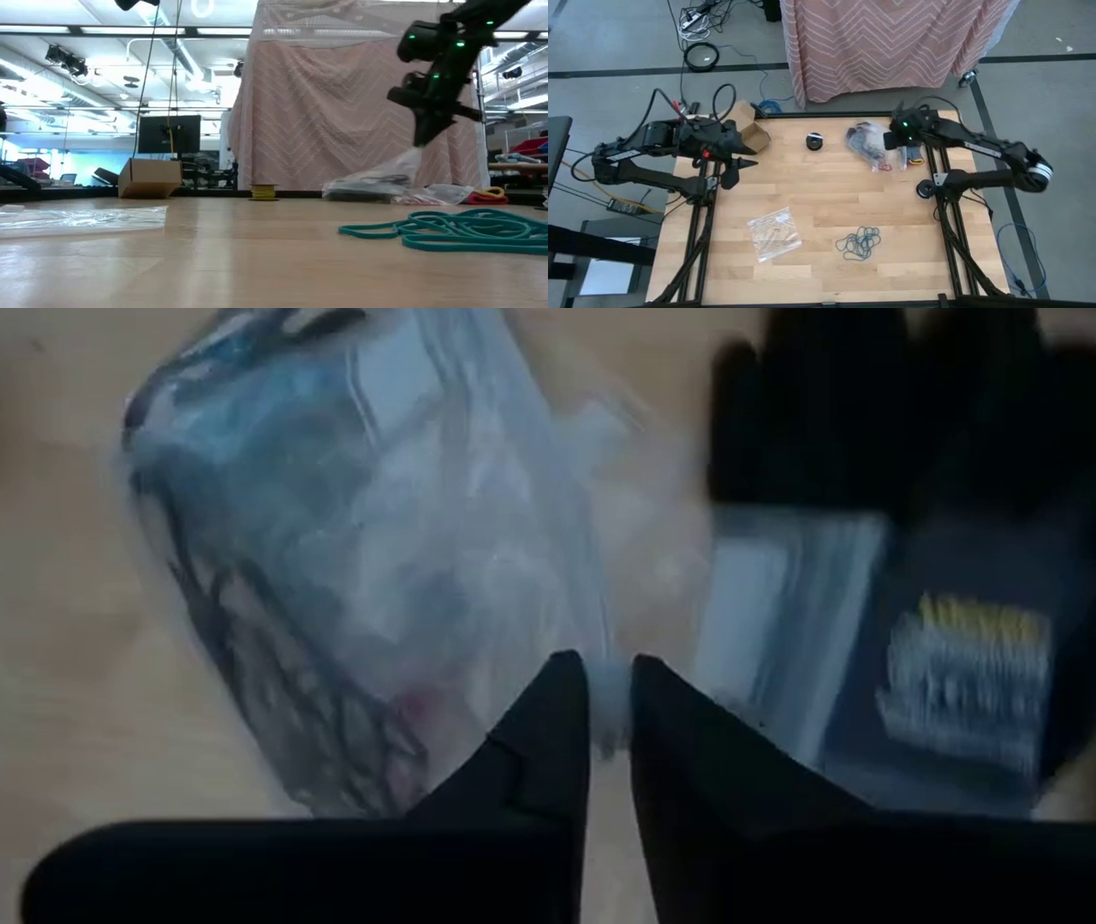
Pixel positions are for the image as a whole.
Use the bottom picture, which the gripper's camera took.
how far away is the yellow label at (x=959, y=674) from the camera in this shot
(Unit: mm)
Around 183 mm.
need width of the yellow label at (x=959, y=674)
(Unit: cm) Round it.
Around 4 cm.
